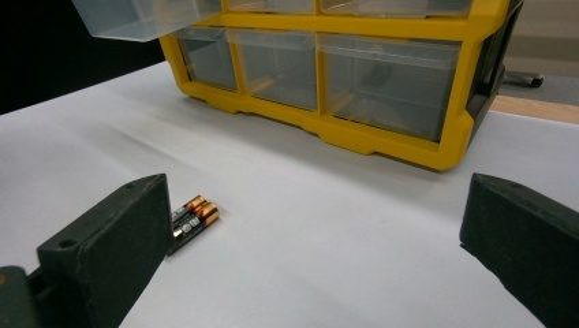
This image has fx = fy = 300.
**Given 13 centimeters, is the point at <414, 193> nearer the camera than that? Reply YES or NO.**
NO

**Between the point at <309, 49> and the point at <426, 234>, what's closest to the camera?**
point at <426, 234>

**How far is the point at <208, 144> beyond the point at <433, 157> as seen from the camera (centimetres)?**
9.6

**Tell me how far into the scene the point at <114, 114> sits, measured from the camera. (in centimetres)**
43.5

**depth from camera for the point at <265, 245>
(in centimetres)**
20.7

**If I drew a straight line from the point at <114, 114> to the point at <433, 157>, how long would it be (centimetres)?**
42.8

